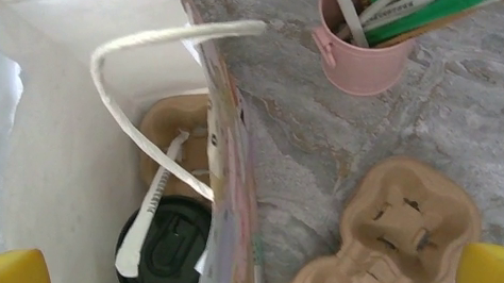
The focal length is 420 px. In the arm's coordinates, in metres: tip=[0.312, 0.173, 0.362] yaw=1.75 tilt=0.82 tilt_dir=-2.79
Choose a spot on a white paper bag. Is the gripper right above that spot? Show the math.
White paper bag: pixel (36, 170)
Going straight down, the gripper lands at: (315, 267)
Gap right in the image ≈ -0.179 m
Gap up in the image ≈ 0.066 m
Image right, in the arm's axes = (cos(yaw), sin(yaw)) = (cos(1.75), sin(1.75)) = (-0.178, 0.984)
Image up, in the arm's axes = (-sin(yaw), cos(yaw)) = (-0.984, -0.178)
Move = gap right × image right + gap up × image up = -0.179 × (-0.178, 0.984) + 0.066 × (-0.984, -0.178) = (-0.033, -0.188) m
Goal = tip + move = (0.312, 0.173) + (-0.033, -0.188) = (0.279, -0.015) m
Length of the move = √((-0.033)² + (-0.188)²) = 0.191 m
Lined up (within 0.02 m)? 0.191 ≥ 0.02, so no
